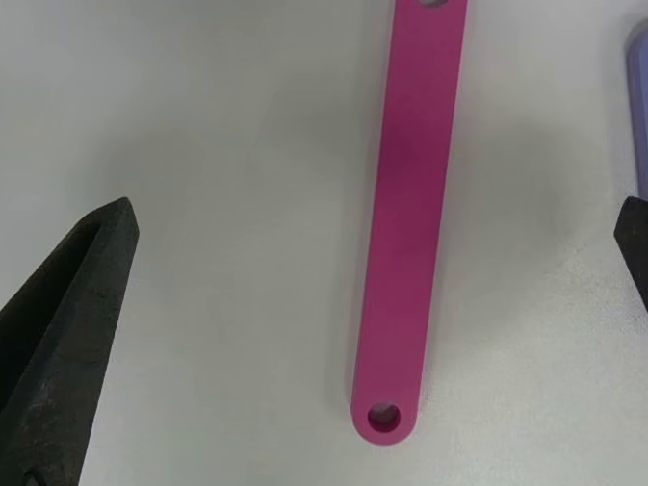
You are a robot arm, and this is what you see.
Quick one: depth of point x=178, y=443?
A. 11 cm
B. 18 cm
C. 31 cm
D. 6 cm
B
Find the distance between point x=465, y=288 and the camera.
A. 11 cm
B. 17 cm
B
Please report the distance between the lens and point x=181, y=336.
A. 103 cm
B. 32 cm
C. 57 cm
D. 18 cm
D
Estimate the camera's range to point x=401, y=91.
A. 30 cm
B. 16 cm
B
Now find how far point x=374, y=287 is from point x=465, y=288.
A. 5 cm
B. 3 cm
B
